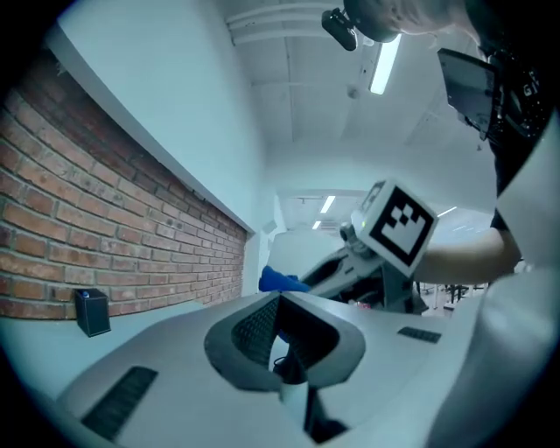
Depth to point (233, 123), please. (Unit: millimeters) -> About 942mm.
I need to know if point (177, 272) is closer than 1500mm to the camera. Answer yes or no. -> yes
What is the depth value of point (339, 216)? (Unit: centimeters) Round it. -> The depth is 544cm.
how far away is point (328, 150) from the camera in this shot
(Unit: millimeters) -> About 2108mm.
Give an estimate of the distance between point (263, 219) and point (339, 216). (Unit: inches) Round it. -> I'd say 183in.
